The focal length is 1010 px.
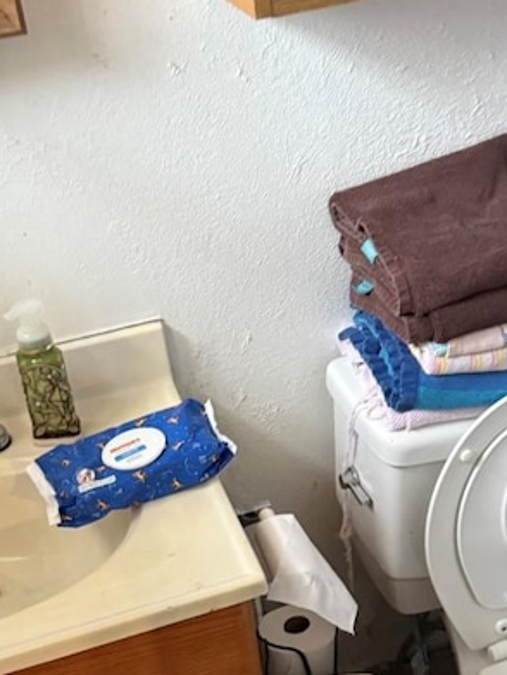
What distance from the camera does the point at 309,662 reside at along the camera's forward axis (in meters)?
1.46

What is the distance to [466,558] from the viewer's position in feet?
4.21

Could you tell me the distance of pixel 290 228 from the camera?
1.38 m

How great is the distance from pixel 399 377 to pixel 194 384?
0.31 meters

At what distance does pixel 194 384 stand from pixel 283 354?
14 centimetres

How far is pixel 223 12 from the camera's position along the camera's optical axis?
1227mm

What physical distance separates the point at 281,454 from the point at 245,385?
141 millimetres

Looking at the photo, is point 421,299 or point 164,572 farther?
point 421,299

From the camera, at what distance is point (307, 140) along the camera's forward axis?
4.37ft

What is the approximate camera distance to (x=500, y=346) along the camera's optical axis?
126cm

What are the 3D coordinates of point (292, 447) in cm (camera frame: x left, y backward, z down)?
(-6, -153, 17)

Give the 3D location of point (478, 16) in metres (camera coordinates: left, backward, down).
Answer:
(-0.29, -1.33, -0.41)

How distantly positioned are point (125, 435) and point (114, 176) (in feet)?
1.07

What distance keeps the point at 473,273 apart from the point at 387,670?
0.86 m

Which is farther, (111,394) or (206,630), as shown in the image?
(111,394)

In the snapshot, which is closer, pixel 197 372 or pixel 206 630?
pixel 206 630

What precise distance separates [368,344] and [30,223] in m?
0.47

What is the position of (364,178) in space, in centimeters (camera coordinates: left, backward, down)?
(-15, -138, -21)

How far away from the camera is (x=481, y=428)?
122cm

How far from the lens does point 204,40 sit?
48.7 inches

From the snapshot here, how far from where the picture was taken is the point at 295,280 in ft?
4.63
